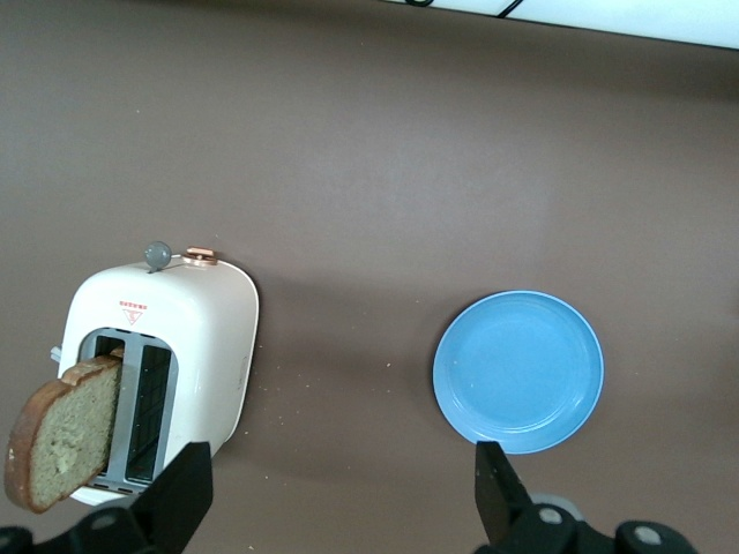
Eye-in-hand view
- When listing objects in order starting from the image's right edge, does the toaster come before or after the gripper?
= after
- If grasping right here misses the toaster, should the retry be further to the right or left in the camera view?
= left
